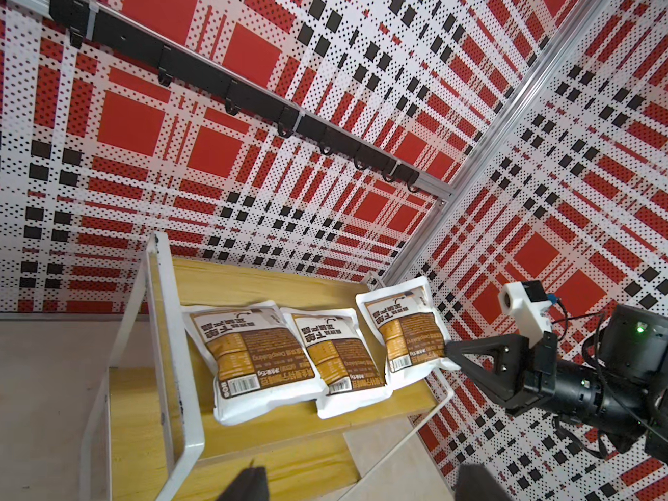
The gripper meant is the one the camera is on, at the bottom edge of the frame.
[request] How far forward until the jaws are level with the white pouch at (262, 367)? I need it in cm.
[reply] 15.3
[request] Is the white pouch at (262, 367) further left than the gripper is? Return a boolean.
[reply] true
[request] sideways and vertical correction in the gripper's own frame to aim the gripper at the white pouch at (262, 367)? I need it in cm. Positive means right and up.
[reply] -7.7, -8.6
